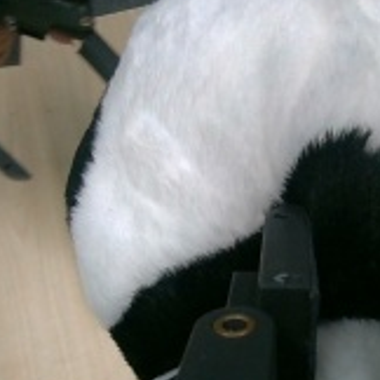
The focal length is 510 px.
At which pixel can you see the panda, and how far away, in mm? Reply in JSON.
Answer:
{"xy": [322, 76], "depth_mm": 96}

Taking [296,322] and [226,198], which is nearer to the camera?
[296,322]

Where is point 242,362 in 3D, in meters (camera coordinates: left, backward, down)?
(-0.006, -0.061, 0.021)

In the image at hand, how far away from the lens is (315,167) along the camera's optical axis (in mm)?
90

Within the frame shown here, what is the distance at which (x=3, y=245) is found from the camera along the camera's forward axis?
0.43 meters

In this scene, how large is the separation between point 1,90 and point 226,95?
1.504 ft

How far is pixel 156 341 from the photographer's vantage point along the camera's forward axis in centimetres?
10.6

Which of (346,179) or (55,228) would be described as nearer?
(346,179)

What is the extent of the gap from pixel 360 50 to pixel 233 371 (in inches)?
2.32

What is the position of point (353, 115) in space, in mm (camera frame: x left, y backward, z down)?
(-28, -86, -13)

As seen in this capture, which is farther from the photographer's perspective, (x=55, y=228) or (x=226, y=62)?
(x=55, y=228)

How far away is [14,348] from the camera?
389 millimetres

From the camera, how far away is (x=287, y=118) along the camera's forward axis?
8.9 cm

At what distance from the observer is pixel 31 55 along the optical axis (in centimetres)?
52.7

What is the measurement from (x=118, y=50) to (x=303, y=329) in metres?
0.48

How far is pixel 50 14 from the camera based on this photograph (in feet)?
1.03

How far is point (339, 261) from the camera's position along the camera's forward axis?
90 millimetres
